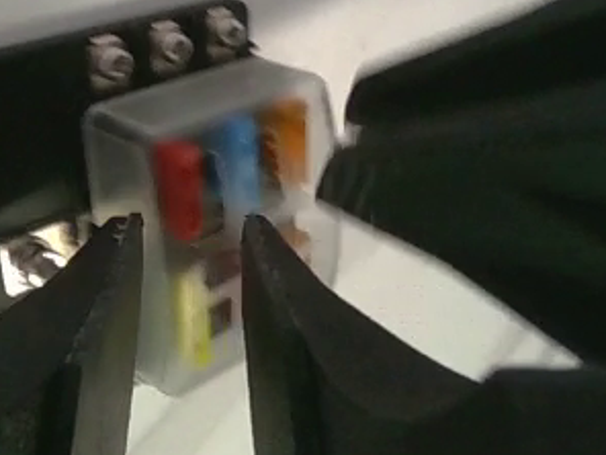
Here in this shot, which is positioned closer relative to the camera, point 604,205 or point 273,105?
point 604,205

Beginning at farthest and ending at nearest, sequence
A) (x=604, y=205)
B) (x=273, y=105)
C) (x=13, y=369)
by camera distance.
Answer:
(x=273, y=105)
(x=604, y=205)
(x=13, y=369)

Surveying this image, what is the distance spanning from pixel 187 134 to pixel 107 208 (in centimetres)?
2.5

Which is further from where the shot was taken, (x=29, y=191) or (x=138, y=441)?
(x=138, y=441)

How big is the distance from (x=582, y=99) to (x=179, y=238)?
0.075 metres

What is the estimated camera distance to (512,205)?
0.481 ft

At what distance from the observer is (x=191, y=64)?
170 mm

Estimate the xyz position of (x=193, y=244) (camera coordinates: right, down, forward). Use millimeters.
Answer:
(-21, 3, 156)

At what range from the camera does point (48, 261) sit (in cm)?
16.0

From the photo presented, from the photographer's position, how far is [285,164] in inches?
6.66

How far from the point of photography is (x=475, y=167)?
0.469 feet

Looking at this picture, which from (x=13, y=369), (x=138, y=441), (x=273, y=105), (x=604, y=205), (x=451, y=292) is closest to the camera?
(x=13, y=369)

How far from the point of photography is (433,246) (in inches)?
6.29

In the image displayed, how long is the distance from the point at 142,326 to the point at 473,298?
168mm

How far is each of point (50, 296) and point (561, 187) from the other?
0.086 metres

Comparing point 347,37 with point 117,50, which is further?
point 347,37

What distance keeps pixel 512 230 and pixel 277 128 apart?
0.049 m

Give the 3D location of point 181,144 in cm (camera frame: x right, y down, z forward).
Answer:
(-2.2, -1.5, 14.6)

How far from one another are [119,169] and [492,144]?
6.7 centimetres

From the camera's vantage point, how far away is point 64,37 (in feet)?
0.487

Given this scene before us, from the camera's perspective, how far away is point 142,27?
0.523 ft

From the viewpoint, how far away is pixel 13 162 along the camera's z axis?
14.7 centimetres

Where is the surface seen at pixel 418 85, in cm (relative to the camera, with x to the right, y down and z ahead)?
(2.4, -3.0, 17.1)
